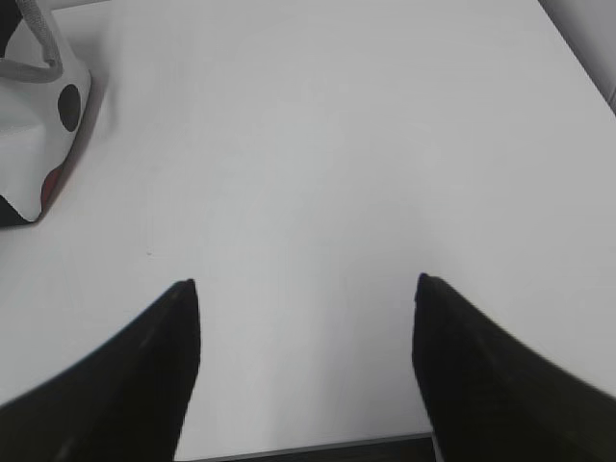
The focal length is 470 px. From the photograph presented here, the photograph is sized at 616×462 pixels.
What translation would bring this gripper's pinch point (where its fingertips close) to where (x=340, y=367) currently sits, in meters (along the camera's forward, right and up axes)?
(0.210, 0.022, -0.082)

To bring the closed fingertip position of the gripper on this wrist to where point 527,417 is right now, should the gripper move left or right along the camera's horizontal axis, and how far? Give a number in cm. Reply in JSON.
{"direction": "right", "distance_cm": 3.1}

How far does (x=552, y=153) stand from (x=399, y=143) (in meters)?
0.131

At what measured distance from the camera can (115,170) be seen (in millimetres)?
468

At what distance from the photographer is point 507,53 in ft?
1.614

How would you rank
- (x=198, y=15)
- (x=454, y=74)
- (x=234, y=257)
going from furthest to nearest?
(x=198, y=15) → (x=454, y=74) → (x=234, y=257)

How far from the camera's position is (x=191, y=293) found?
0.113 meters

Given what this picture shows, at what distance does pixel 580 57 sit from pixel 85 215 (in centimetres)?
52.6

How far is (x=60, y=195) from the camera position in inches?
18.03

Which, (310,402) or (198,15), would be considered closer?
(310,402)

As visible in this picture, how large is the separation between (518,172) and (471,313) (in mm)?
344

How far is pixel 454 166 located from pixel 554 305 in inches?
5.59

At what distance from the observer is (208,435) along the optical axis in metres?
0.317

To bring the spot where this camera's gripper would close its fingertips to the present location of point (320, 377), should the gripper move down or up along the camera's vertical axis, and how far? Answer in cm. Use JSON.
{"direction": "down", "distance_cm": 8.9}

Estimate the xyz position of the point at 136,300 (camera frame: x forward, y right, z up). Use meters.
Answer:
(0.382, -0.140, -0.070)

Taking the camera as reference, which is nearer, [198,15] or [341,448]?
[341,448]

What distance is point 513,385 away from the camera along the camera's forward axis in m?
0.073

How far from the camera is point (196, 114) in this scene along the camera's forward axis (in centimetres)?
50.1

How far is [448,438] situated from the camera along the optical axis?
9.9cm

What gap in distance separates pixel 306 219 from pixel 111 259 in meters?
0.171

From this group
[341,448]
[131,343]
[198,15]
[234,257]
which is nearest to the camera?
[131,343]

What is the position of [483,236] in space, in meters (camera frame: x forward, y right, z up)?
(0.375, 0.137, -0.018)

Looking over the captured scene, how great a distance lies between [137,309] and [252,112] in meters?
0.228

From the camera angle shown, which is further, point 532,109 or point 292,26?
point 292,26

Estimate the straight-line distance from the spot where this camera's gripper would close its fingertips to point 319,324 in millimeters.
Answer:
236

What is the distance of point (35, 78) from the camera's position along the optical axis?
40.0 centimetres

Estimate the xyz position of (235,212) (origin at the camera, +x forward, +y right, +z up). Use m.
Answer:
(0.420, -0.067, 0.001)
